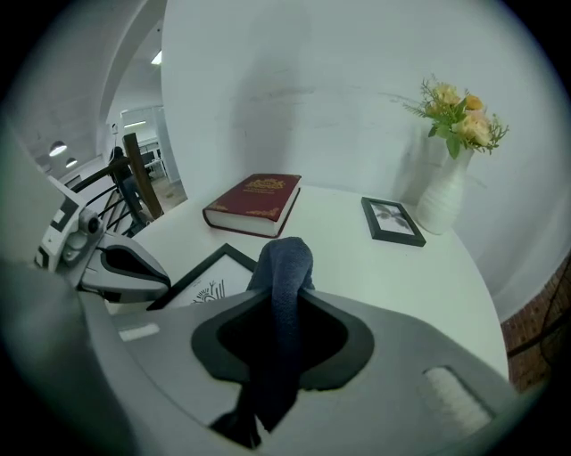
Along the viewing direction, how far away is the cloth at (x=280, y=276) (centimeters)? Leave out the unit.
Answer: 9.9
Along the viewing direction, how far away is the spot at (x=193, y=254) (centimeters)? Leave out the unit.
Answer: 20.4
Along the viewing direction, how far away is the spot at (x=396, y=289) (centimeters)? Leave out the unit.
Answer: 14.0
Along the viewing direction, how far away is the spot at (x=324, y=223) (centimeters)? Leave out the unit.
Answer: 26.1
